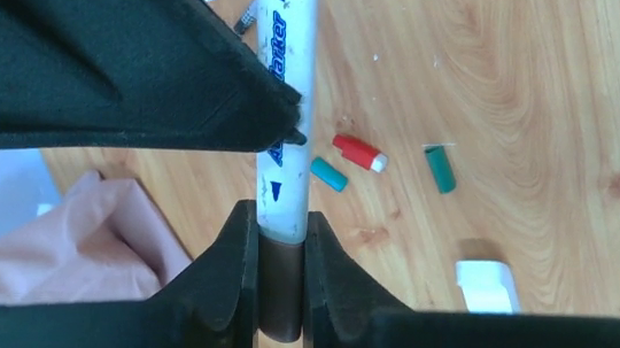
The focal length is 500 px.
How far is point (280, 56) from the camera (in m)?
0.102
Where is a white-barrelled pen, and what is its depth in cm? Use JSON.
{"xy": [292, 23], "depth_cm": 9.8}
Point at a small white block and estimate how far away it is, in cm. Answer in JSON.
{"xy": [487, 285], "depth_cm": 31.9}
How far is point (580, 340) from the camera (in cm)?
3.3
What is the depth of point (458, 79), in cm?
30.5
